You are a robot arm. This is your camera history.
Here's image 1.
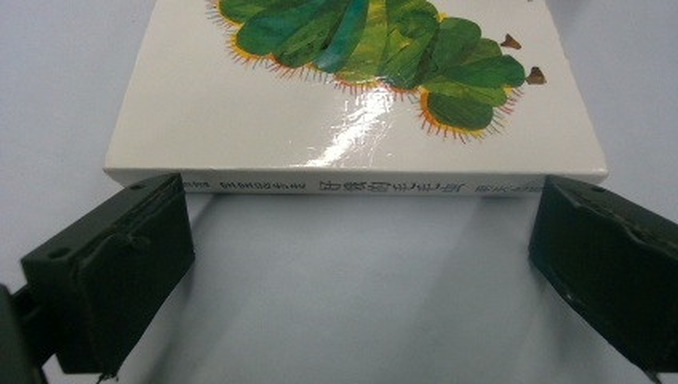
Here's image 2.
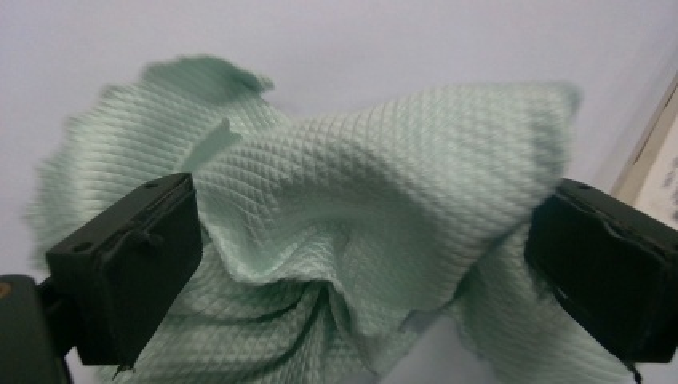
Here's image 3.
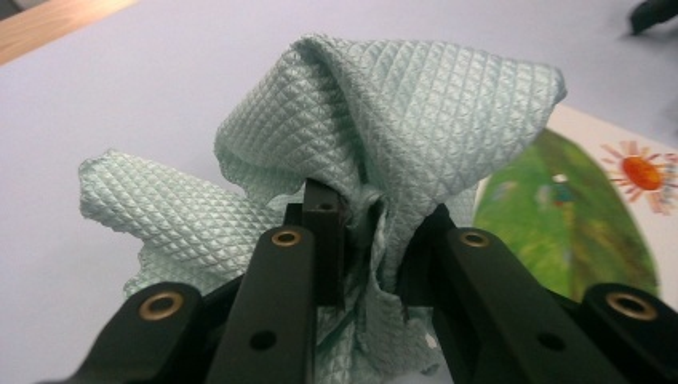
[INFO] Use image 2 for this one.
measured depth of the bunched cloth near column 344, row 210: 9.2 centimeters
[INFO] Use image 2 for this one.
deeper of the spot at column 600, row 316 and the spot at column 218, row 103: The spot at column 218, row 103
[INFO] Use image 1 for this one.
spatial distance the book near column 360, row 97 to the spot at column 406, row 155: 2.2 centimeters
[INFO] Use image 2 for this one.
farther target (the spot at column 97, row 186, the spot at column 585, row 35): The spot at column 585, row 35
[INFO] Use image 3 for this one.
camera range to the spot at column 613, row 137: 21.2 centimeters
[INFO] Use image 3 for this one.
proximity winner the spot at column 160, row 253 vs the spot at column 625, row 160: The spot at column 160, row 253
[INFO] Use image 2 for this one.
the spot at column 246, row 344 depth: 9.8 centimeters
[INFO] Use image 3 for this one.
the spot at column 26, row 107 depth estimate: 23.9 centimeters
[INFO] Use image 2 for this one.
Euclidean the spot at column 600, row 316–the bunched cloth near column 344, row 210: 5.9 centimeters
